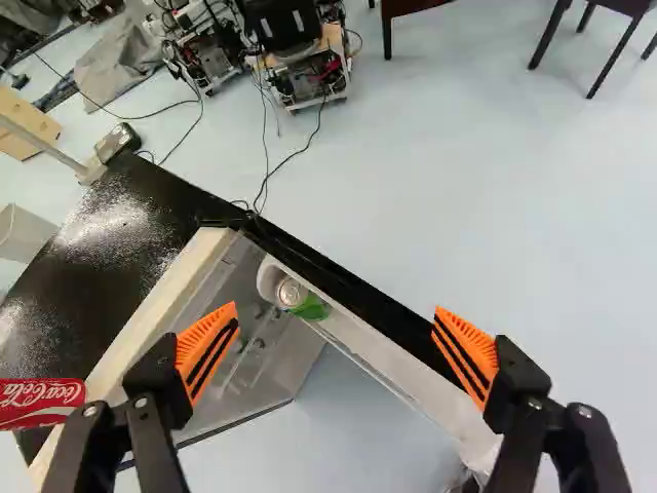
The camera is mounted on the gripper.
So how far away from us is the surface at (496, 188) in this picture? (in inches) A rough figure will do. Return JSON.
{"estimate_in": 44}

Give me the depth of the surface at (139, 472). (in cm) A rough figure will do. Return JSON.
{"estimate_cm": 8}

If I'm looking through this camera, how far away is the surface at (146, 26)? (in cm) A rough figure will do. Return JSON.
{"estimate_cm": 164}

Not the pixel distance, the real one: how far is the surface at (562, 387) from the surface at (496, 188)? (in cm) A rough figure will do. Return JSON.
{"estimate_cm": 82}

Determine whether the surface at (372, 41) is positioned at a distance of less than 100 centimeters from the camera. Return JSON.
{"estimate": false}

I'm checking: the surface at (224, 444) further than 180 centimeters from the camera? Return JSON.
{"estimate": false}

